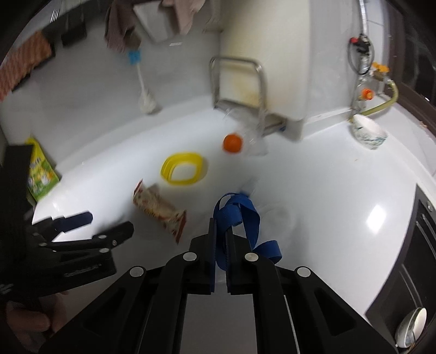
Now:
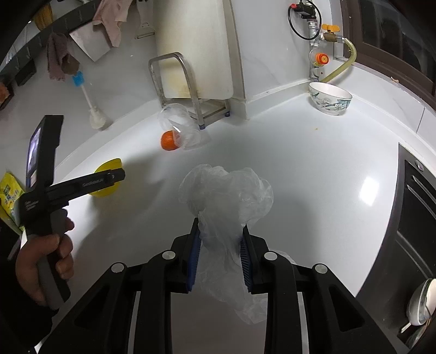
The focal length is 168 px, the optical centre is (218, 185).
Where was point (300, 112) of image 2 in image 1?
[343, 141]
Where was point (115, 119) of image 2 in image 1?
[165, 106]
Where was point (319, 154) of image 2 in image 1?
[358, 183]
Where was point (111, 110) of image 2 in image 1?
[162, 96]
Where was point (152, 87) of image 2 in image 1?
[207, 83]
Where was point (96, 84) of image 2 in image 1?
[152, 66]
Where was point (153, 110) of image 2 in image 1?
[204, 106]
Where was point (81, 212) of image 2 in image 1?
[123, 197]
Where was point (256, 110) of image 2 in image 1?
[309, 131]
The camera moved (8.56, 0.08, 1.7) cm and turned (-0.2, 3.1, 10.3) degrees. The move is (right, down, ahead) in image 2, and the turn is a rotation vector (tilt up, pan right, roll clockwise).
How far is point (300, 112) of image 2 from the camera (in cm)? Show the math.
Same point in image 1: (343, 141)
Lens distortion: too large to triangulate
Depth: about 33.3 cm
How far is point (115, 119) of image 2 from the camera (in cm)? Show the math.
Same point in image 1: (165, 106)
Lens distortion: too large to triangulate
Depth: about 38.6 cm
